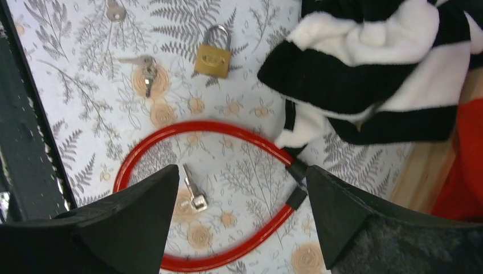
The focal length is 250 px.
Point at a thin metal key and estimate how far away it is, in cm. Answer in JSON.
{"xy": [198, 199], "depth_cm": 28.4}
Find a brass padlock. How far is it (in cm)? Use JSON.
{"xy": [212, 64], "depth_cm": 27.4}
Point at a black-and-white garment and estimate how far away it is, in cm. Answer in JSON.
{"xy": [366, 68], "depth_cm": 22.3}
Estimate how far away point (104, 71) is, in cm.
26.6
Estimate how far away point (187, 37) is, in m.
0.28
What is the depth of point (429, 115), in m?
0.23
